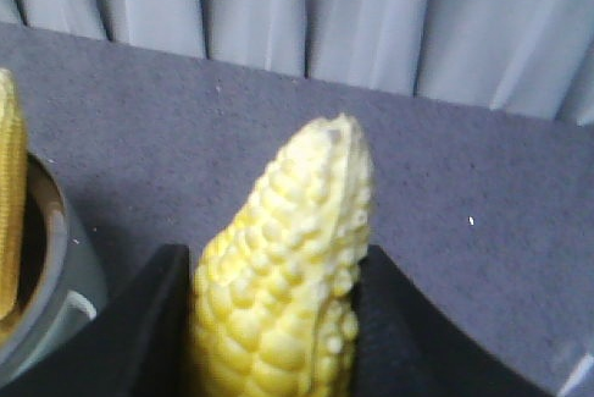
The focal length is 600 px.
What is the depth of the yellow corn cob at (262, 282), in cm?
11.2
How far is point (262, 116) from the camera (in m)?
0.67
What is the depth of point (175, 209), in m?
0.58
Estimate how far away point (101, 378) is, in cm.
7.0
